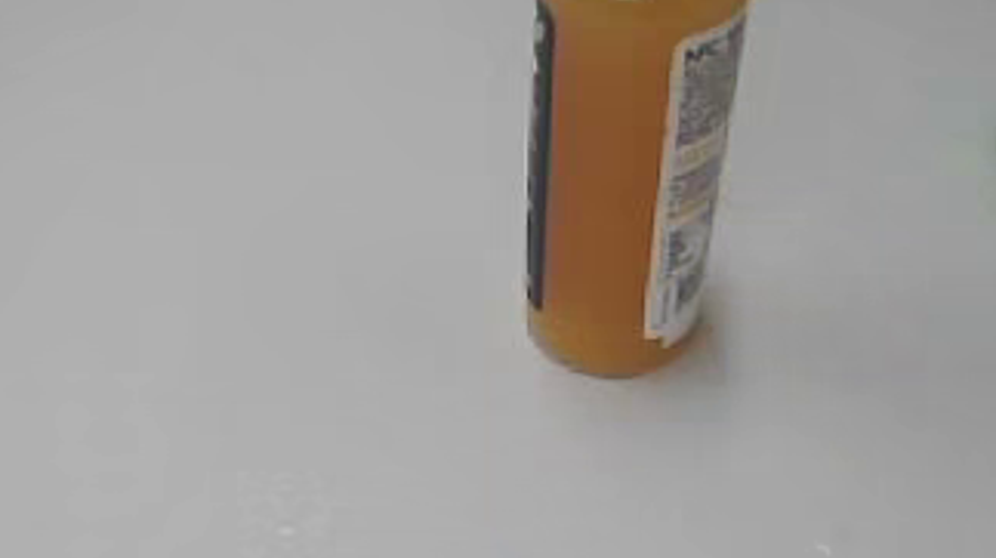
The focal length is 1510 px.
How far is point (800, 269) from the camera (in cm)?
47.4
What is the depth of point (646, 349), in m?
0.441
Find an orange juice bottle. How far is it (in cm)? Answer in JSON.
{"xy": [630, 124], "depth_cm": 37.2}
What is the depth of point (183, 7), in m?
0.585
